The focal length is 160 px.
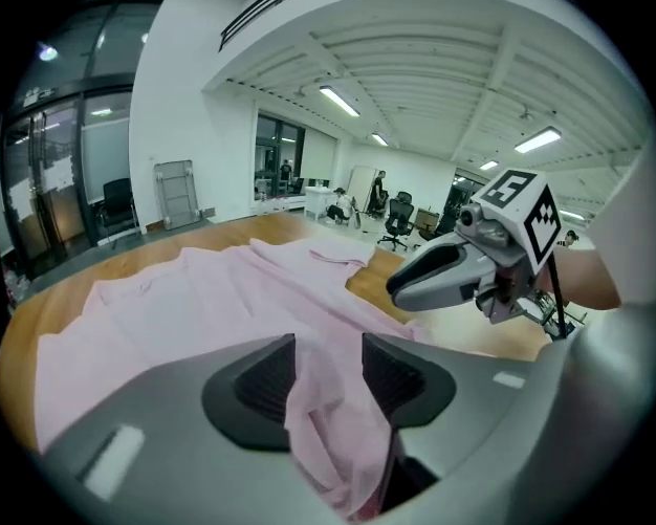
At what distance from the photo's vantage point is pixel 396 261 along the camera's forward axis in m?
0.410

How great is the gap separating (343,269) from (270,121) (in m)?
4.614

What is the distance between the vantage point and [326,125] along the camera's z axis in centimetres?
396.3

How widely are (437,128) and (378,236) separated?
113.77 inches

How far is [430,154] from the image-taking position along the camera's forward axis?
4.153 metres

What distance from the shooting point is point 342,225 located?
4013mm

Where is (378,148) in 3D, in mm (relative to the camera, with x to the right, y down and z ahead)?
(1878, -4185, 4900)

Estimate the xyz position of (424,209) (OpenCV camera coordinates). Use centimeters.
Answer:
(340.1, -186.2, 489.5)

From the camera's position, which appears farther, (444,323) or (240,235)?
(240,235)

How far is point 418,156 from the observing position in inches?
171.34

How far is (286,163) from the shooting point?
400.6 centimetres

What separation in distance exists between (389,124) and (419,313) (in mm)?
4785

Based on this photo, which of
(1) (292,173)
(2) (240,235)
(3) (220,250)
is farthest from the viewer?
(1) (292,173)

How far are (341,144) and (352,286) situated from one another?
6.285 metres

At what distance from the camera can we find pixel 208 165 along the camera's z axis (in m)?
2.176

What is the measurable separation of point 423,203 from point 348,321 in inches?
239.93

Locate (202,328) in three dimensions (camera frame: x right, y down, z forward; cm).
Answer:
(-15.2, 8.1, 15.5)

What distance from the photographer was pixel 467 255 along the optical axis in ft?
0.415

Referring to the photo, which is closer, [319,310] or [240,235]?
[319,310]

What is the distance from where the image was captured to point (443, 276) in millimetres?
126

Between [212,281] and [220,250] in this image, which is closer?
[212,281]

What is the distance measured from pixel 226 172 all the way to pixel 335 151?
160.37 inches

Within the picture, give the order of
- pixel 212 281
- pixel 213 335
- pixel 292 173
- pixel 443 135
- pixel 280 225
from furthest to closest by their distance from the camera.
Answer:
pixel 292 173 → pixel 443 135 → pixel 280 225 → pixel 212 281 → pixel 213 335
